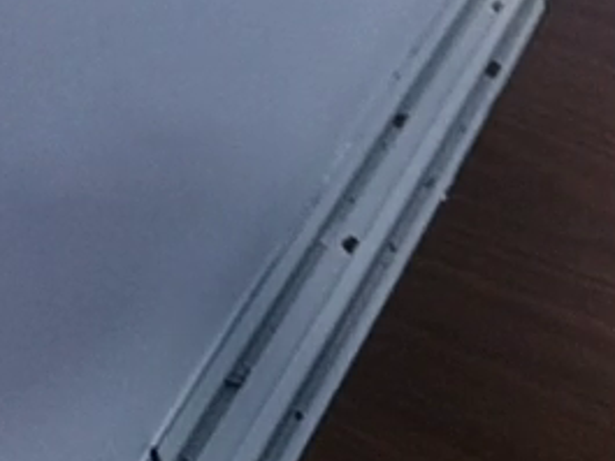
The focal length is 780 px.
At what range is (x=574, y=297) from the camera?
0.321 meters

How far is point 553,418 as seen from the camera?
29.2 centimetres

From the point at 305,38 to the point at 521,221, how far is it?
0.128 metres

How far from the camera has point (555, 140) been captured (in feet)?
1.217

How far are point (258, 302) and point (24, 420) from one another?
142mm

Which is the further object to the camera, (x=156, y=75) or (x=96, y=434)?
(x=96, y=434)

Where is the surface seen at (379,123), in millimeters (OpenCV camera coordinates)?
(38, -56, 406)

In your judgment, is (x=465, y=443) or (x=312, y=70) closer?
(x=465, y=443)

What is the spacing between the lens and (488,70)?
1.333 feet

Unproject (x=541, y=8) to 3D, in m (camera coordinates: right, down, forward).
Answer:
(0.135, -0.130, 0.426)

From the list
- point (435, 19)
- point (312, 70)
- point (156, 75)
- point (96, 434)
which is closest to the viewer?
point (156, 75)

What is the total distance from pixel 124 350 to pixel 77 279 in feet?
0.166

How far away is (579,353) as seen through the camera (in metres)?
0.307

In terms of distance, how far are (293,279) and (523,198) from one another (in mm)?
112

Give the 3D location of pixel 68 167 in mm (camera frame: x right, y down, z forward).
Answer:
(-64, -16, 203)

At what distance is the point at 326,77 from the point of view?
340mm

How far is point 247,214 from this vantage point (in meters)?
0.323

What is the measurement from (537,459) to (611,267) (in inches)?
3.87

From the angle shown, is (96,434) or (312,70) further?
(312,70)

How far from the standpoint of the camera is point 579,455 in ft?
0.928

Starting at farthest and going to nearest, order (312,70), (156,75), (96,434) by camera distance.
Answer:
1. (312,70)
2. (96,434)
3. (156,75)

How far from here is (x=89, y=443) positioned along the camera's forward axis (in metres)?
0.269

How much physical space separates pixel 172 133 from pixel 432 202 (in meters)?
0.148
